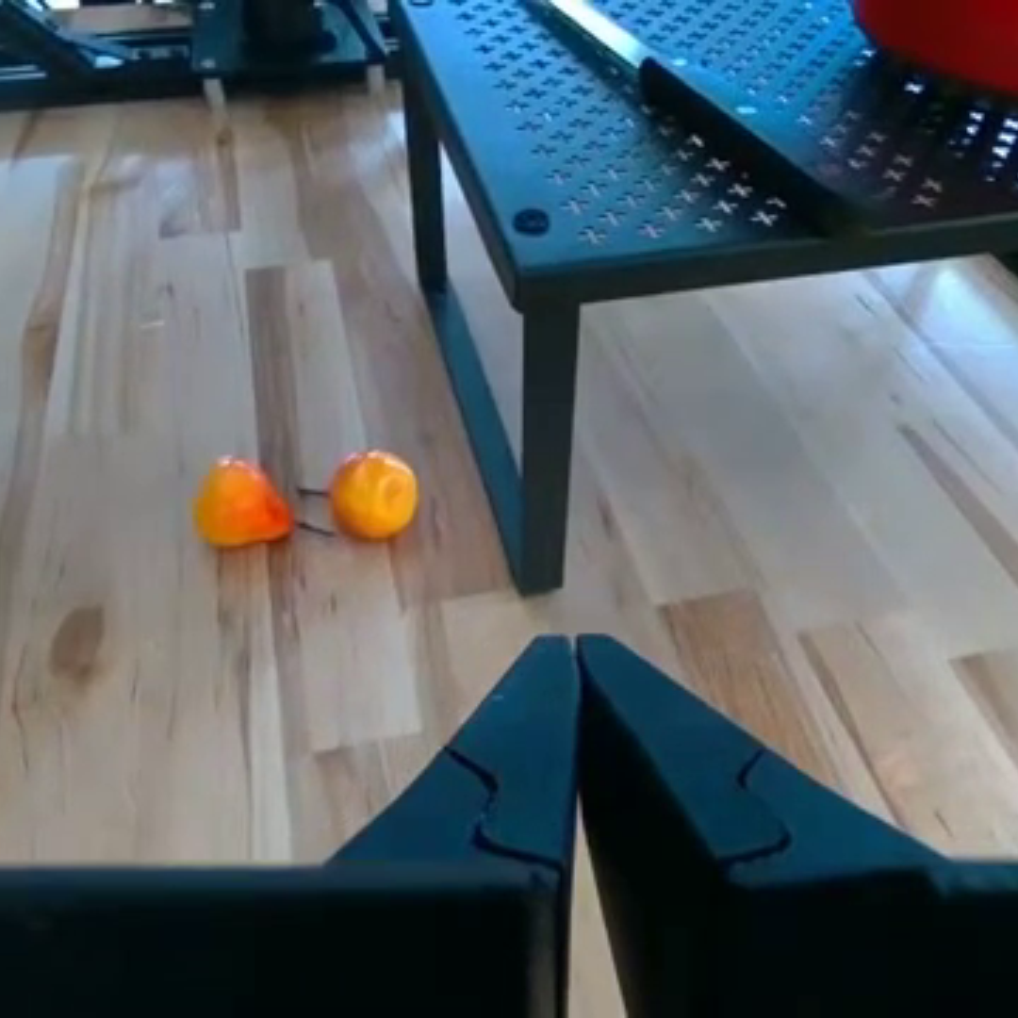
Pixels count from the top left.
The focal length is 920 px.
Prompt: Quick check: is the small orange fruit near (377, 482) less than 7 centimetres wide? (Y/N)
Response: Y

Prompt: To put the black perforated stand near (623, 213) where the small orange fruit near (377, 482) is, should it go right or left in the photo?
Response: left

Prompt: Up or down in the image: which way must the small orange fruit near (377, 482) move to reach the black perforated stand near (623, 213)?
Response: up

